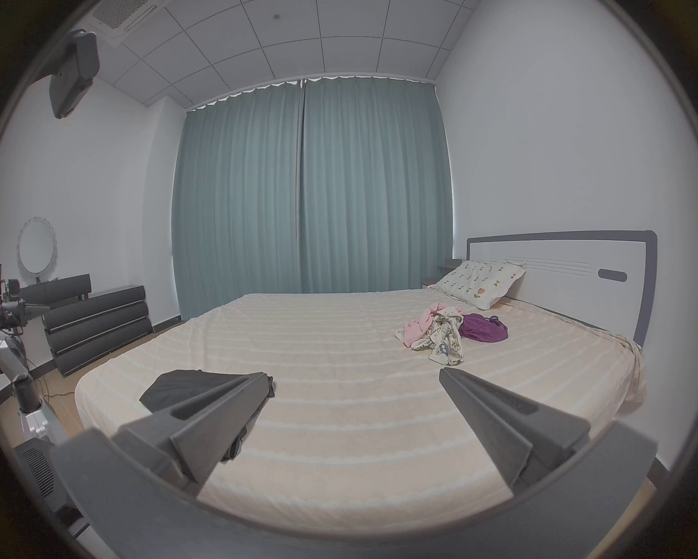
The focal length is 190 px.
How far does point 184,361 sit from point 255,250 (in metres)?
1.57

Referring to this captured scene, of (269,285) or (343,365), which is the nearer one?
(343,365)

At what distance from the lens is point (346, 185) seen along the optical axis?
5.830 feet

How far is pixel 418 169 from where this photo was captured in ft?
5.71

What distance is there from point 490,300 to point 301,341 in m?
1.03

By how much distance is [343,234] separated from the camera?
6.062 feet

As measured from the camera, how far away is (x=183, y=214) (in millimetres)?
1760

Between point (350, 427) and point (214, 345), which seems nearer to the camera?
point (350, 427)

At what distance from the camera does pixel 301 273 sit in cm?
188.6

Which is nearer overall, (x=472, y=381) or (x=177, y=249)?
(x=472, y=381)

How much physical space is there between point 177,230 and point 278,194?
1410 millimetres

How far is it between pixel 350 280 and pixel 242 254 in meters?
1.21

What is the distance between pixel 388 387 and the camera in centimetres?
43.5

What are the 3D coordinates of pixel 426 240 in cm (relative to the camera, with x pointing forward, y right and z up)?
(186.9, 81.7, 41.8)

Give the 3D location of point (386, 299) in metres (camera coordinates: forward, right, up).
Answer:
(1.312, 0.266, -0.139)

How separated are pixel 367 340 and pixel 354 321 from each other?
0.20m

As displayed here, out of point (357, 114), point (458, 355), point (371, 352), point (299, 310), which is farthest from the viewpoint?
point (357, 114)

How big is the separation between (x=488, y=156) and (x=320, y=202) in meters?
1.57

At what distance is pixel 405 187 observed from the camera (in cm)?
177.4

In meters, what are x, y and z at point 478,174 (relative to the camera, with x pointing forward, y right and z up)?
(1.296, 1.118, 0.908)

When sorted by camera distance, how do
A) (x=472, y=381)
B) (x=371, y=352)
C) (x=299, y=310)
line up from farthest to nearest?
1. (x=299, y=310)
2. (x=371, y=352)
3. (x=472, y=381)

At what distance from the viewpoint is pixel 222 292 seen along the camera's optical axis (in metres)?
1.93

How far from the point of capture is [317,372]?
50.5cm
